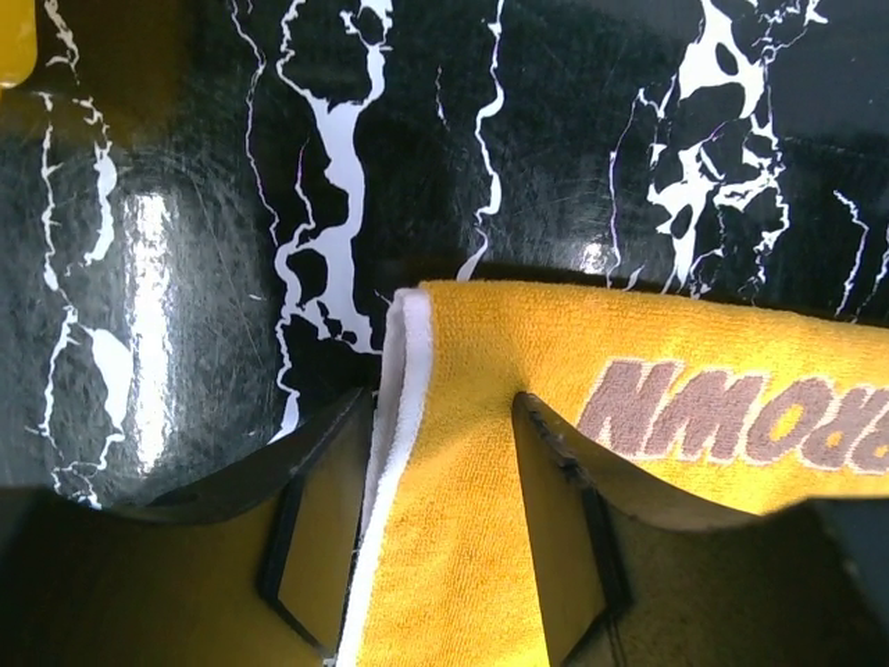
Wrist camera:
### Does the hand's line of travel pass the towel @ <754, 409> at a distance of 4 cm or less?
No

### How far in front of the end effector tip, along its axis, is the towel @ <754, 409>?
That'd be 0.6 in.

